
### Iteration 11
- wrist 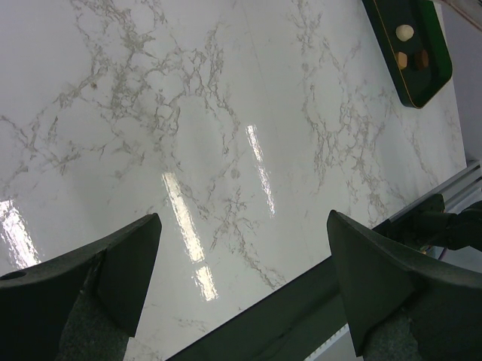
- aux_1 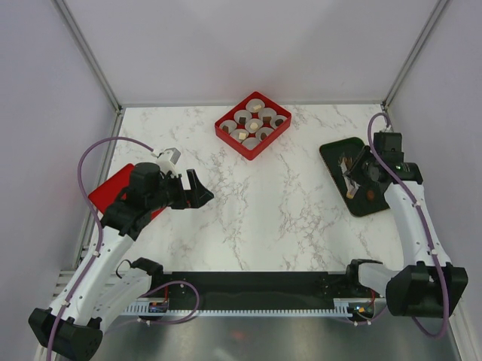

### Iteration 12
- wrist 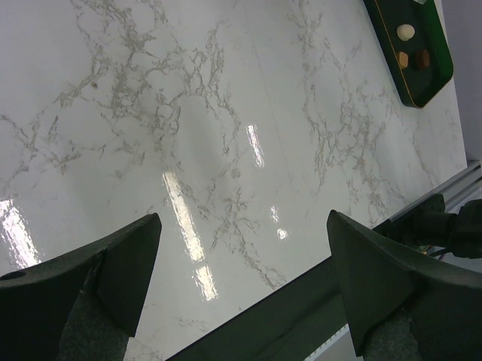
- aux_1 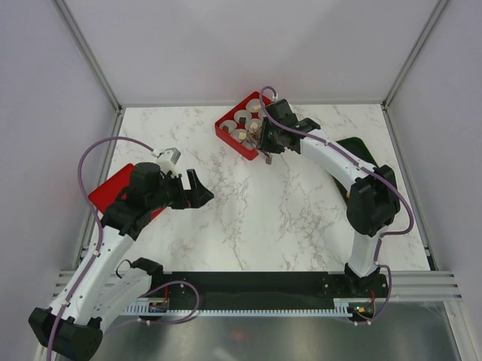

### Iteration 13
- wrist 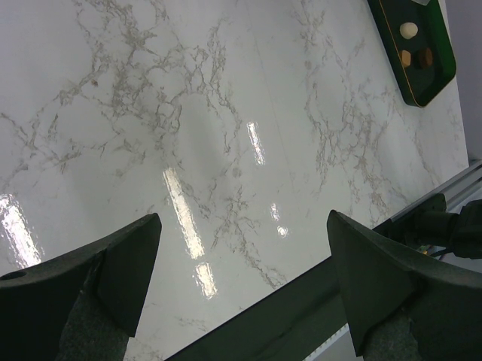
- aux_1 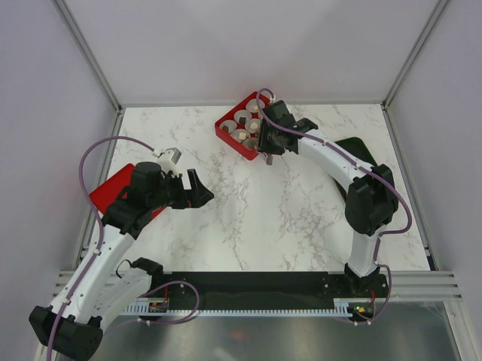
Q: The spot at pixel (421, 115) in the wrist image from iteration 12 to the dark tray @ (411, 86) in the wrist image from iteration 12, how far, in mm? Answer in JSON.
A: {"value_mm": 65}
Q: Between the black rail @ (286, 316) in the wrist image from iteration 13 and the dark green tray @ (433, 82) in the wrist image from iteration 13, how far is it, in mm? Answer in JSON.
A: {"value_mm": 532}
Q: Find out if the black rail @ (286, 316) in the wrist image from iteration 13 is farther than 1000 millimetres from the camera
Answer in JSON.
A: {"value": false}
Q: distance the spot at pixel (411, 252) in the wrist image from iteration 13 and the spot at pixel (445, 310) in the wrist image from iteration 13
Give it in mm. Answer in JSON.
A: {"value_mm": 32}
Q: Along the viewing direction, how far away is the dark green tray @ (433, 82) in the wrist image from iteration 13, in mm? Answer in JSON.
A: {"value_mm": 585}
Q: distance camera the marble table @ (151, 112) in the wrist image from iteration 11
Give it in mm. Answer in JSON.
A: {"value_mm": 313}
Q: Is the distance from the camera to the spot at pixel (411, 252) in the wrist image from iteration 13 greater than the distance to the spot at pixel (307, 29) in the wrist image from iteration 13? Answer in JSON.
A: {"value": false}
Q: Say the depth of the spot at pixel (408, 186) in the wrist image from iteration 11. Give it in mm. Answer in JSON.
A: {"value_mm": 557}
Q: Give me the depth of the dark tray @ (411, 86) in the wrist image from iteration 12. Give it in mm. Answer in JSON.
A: {"value_mm": 554}
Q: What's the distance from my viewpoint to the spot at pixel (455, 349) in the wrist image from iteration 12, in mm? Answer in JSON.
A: {"value_mm": 63}
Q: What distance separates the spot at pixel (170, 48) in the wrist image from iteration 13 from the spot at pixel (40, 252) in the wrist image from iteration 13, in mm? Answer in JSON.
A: {"value_mm": 238}
